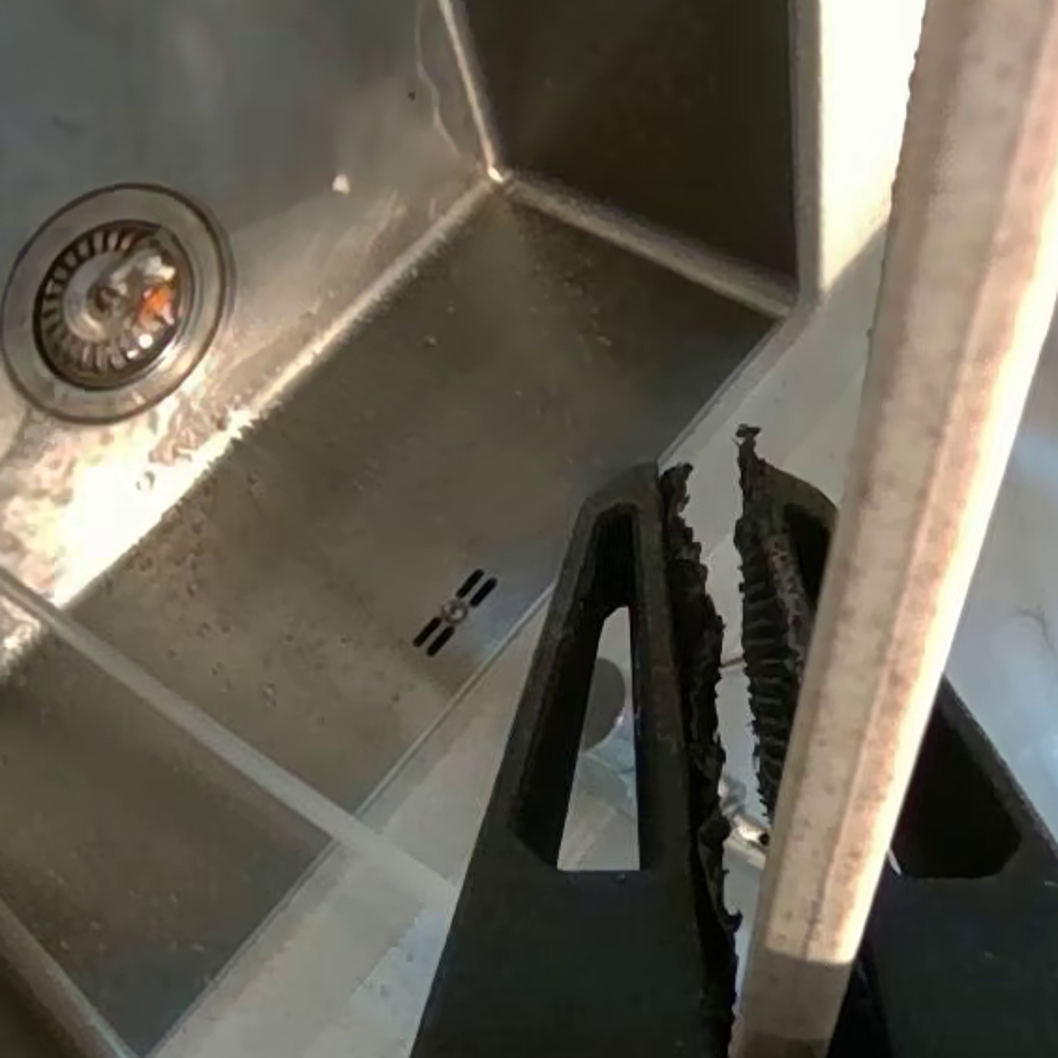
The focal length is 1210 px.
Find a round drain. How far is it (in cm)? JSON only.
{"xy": [115, 295], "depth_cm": 55.5}
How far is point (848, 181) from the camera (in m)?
0.605
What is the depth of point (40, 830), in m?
0.553
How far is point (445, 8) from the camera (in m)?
0.618
